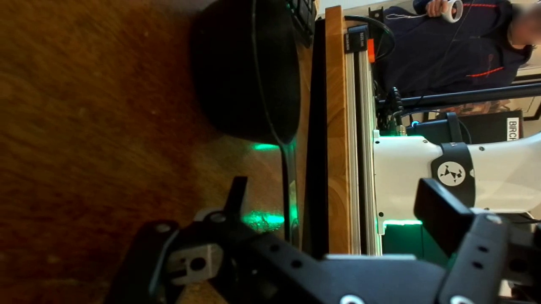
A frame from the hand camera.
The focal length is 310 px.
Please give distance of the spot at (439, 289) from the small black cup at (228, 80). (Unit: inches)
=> 4.6 in.
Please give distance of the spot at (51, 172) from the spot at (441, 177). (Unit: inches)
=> 19.1 in.
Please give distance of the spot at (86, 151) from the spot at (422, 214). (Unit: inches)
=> 5.8 in.
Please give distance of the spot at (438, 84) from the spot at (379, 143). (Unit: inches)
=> 38.1 in.
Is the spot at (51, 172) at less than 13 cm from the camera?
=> Yes.
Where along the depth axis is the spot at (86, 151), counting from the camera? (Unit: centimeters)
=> 10.0 cm.
